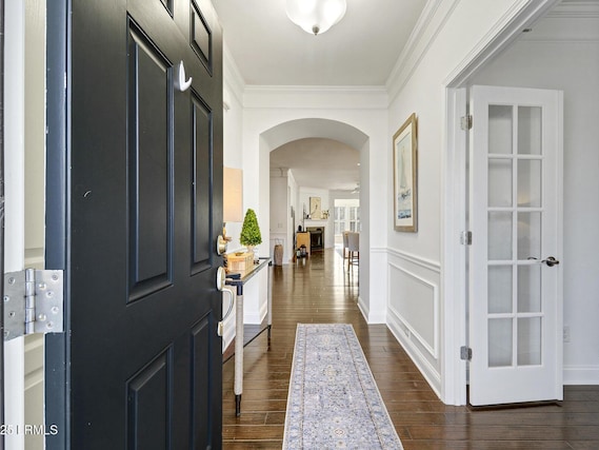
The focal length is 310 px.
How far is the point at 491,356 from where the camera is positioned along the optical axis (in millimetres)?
2001

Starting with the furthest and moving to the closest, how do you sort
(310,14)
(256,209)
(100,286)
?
(256,209), (310,14), (100,286)

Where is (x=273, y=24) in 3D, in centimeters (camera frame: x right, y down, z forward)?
(-20, -156, 245)

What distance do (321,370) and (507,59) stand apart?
2647 millimetres

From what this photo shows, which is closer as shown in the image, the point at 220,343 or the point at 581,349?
the point at 220,343

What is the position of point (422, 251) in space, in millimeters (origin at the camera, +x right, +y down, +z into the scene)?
(980, 209, 2443)

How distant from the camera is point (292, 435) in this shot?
1687mm

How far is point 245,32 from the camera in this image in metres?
2.57

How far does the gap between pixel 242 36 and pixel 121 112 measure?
7.85ft

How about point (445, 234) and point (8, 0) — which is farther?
point (445, 234)

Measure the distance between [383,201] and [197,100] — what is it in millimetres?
2855

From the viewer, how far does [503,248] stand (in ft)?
6.60

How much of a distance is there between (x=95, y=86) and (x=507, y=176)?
2.27m

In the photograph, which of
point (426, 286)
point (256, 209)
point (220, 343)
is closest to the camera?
point (220, 343)

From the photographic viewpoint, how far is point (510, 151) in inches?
78.9

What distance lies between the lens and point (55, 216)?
50 cm

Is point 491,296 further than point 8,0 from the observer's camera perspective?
Yes

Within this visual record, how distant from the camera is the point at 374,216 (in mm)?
3629

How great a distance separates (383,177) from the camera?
3.59 metres

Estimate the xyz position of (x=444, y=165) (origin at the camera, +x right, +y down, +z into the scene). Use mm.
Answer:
(960, -388, 2023)

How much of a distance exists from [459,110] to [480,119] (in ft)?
0.47

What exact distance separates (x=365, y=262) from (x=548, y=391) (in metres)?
2.13

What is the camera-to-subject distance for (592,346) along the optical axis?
86.2 inches
